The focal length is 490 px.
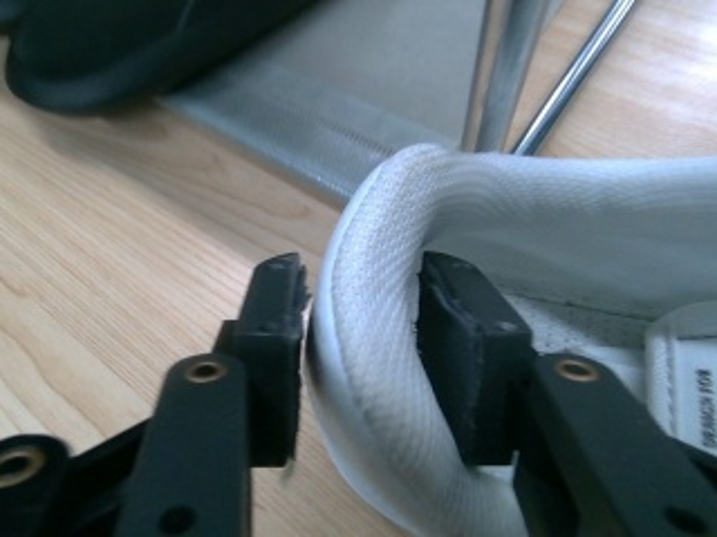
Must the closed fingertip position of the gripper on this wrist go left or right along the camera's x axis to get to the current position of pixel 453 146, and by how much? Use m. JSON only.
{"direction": "right", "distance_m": 0.037}

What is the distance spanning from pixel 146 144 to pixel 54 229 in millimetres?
57

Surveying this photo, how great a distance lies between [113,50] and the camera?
0.640 ft

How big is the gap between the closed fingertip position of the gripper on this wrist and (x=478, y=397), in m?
0.043

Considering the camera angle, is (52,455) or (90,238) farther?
(90,238)

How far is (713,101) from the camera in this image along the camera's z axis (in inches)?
7.54

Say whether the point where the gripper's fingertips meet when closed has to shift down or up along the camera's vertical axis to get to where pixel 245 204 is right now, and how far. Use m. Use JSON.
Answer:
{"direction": "up", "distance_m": 0.033}

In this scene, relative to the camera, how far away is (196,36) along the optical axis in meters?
0.199

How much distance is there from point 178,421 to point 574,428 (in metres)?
0.049

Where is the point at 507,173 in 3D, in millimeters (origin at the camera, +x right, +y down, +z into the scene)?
(30, -19, 101)

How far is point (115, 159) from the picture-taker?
0.221 m

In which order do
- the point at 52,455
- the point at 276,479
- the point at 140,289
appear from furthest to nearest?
the point at 140,289, the point at 276,479, the point at 52,455

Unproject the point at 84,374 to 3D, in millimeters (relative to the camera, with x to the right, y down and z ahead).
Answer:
(-107, 42, 182)

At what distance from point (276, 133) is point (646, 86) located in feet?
0.484

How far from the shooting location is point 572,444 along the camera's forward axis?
2.35 inches

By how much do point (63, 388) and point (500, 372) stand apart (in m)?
0.174

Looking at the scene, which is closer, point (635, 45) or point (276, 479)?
point (276, 479)

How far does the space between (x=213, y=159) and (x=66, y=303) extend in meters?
0.088

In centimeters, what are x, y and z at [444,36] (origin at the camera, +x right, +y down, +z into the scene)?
(3.8, -10.2, 21.7)

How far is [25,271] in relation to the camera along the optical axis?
0.203 metres

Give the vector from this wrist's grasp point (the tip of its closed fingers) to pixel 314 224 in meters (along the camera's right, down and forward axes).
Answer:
(-0.018, -0.024, 0.081)

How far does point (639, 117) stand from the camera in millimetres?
192

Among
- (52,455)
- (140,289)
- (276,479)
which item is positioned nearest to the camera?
(52,455)

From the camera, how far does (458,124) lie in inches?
7.79

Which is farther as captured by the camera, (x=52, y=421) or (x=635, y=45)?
(x=635, y=45)

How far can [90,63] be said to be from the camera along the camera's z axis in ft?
0.635

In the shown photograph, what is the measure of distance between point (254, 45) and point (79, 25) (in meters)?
0.077
